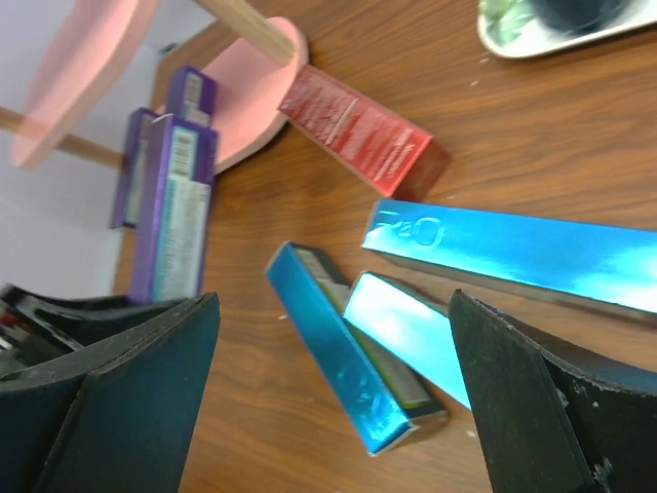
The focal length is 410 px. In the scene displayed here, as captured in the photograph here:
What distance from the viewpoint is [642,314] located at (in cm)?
19.8

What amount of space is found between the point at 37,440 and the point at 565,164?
305 mm

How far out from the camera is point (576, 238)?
216 millimetres

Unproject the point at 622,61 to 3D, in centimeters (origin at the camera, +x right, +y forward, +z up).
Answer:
(18.8, 26.2, 12.6)

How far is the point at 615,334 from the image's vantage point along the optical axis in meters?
0.235

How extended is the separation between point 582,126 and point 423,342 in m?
0.181

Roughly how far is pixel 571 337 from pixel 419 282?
11.4 cm

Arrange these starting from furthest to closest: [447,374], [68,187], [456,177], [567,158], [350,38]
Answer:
[68,187], [350,38], [456,177], [567,158], [447,374]

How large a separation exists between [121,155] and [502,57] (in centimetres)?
57.4

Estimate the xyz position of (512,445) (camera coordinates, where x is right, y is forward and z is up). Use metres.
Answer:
(0.042, 0.096, -0.046)

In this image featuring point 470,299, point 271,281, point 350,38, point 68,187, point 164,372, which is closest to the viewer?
point 164,372

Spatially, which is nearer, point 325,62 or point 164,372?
point 164,372

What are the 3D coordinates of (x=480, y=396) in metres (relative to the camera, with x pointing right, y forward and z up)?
(0.042, 0.117, -0.042)

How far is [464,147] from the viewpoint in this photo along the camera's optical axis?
32.4cm

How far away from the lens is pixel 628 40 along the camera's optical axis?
0.862ft

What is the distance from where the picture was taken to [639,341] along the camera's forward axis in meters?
0.228

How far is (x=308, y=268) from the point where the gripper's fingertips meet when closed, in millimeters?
196

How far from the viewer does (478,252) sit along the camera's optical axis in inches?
9.81

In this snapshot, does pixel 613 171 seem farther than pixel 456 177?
No

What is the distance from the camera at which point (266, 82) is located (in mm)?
477

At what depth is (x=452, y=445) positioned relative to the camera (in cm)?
28.2

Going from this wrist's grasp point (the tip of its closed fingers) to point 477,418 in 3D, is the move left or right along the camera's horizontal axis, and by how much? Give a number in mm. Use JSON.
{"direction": "right", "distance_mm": 44}

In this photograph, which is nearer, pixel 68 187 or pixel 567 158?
pixel 567 158

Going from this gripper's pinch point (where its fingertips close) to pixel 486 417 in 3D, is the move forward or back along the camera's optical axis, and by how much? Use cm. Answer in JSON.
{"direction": "back", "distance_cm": 3.6}

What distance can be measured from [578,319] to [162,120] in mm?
348

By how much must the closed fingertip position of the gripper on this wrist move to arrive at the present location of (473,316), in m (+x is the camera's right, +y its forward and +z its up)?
(0.044, -0.025, -0.002)

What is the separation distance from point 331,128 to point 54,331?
0.873ft
